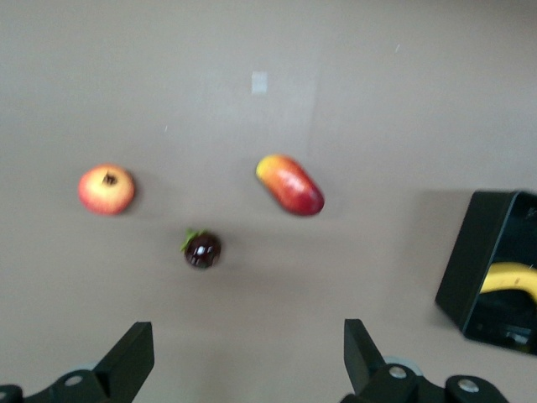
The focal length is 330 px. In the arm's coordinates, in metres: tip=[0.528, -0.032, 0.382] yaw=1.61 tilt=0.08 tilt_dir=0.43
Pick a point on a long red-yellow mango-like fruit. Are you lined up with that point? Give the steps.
Long red-yellow mango-like fruit: pixel (282, 175)
Spot straight below the gripper: (258, 205)
Offset right in the picture ≈ 0.038 m
Offset up in the picture ≈ 0.053 m
Picture right, in the arm's axes = (cos(yaw), sin(yaw)) = (cos(1.61), sin(1.61)) = (-0.039, 0.999)
Picture up, in the arm's axes = (-sin(yaw), cos(yaw)) = (-0.999, -0.039)
Move = offset right × picture right + offset up × picture up = 0.038 × (-0.039, 0.999) + 0.053 × (-0.999, -0.039) = (-0.054, 0.036) m
Goal = tip + move = (0.528, -0.032) + (-0.054, 0.036) = (0.474, 0.004) m
Distance to move = √((-0.054)² + 0.036²) = 0.065 m
Lined up (within 0.02 m)? 0.065 ≥ 0.02, so no
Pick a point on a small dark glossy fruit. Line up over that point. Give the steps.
Small dark glossy fruit: pixel (202, 245)
Spot straight below the gripper: (258, 205)
Offset right in the picture ≈ -0.089 m
Offset up in the picture ≈ -0.055 m
Picture right, in the arm's axes = (cos(yaw), sin(yaw)) = (cos(1.61), sin(1.61)) = (-0.039, 0.999)
Picture up, in the arm's axes = (-sin(yaw), cos(yaw)) = (-0.999, -0.039)
Move = offset right × picture right + offset up × picture up = -0.089 × (-0.039, 0.999) + (-0.055) × (-0.999, -0.039) = (0.058, -0.087) m
Goal = tip + move = (0.528, -0.032) + (0.058, -0.087) = (0.586, -0.119) m
Distance to move = √(0.058² + (-0.087)²) = 0.105 m
Already lined up (within 0.02 m)? 0.105 ≥ 0.02, so no
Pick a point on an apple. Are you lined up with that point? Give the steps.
Apple: pixel (106, 185)
Spot straight below the gripper: (258, 205)
Offset right in the picture ≈ -0.219 m
Offset up in the picture ≈ 0.047 m
Picture right, in the arm's axes = (cos(yaw), sin(yaw)) = (cos(1.61), sin(1.61)) = (-0.039, 0.999)
Picture up, in the arm's axes = (-sin(yaw), cos(yaw)) = (-0.999, -0.039)
Move = offset right × picture right + offset up × picture up = -0.219 × (-0.039, 0.999) + 0.047 × (-0.999, -0.039) = (-0.038, -0.221) m
Goal = tip + move = (0.528, -0.032) + (-0.038, -0.221) = (0.490, -0.253) m
Distance to move = √((-0.038)² + (-0.221)²) = 0.224 m
Lined up (within 0.02 m)? 0.224 ≥ 0.02, so no
